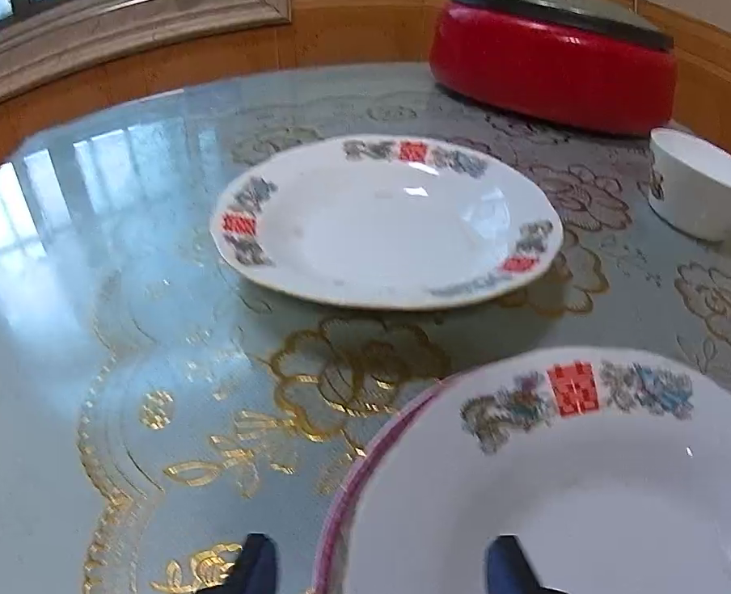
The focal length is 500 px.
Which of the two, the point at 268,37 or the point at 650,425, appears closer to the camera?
the point at 650,425

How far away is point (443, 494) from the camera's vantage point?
150 millimetres

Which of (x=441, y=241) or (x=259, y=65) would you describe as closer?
(x=441, y=241)

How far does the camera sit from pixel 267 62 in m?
1.202

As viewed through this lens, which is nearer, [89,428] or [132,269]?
[89,428]

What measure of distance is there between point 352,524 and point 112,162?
1.540 ft

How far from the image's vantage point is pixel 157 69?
1.119 m

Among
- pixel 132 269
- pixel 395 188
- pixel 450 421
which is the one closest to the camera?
pixel 450 421

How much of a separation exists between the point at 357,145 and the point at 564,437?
26.2 centimetres

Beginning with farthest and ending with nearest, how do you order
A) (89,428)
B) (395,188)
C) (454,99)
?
(454,99), (395,188), (89,428)

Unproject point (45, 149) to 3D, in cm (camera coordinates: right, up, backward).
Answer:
(-41.1, 21.9, -53.8)

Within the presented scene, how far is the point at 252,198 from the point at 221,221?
0.125ft

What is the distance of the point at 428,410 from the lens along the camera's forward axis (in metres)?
0.164

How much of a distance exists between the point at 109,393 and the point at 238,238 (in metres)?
0.107

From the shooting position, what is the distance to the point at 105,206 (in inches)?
15.09

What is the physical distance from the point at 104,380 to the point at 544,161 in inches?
15.99

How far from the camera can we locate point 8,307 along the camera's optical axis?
0.948ft

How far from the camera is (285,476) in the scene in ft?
0.634

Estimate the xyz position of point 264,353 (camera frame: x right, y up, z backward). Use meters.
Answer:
(-0.051, -0.028, -0.246)

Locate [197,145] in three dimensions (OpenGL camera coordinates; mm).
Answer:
(-166, 159, -467)

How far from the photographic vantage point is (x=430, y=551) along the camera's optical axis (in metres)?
0.136

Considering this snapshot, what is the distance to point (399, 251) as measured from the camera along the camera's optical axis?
310 millimetres

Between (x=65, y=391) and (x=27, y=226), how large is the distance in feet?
0.792
